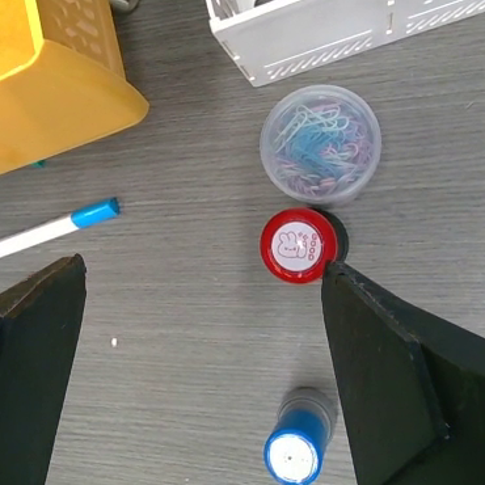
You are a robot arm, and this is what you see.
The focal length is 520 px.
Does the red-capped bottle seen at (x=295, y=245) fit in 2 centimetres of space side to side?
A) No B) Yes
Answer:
A
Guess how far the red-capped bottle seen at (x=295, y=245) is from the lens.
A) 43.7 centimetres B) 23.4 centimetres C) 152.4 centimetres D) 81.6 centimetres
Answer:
B
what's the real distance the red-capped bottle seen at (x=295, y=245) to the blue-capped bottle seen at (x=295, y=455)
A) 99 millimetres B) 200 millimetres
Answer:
A
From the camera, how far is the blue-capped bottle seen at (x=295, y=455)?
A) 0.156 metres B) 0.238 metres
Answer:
B
